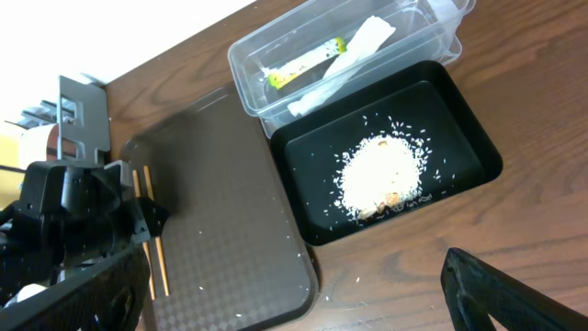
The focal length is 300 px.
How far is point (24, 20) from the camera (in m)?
0.499
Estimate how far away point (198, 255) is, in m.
0.493
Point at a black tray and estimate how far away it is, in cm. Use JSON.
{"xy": [415, 97], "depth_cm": 44.5}
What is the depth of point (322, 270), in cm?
42.7
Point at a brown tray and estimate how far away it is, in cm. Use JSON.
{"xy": [243, 283], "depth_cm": 45.7}
